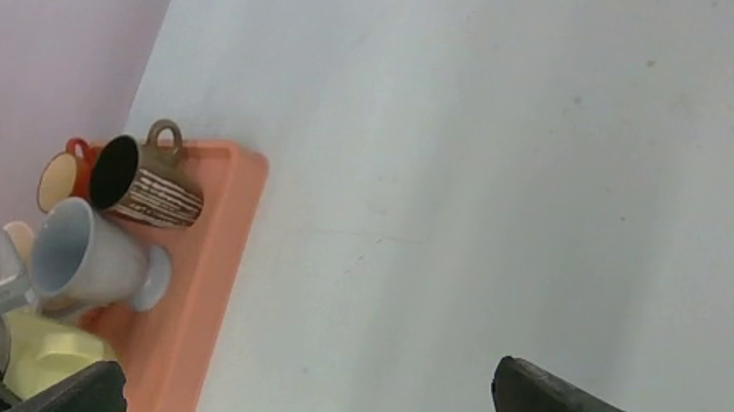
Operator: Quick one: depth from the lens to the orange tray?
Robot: 0.569 metres, roughly.
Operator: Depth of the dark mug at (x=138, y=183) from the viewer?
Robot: Depth: 0.513 metres.
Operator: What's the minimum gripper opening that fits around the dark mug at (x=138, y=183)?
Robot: 0.082 metres, roughly.
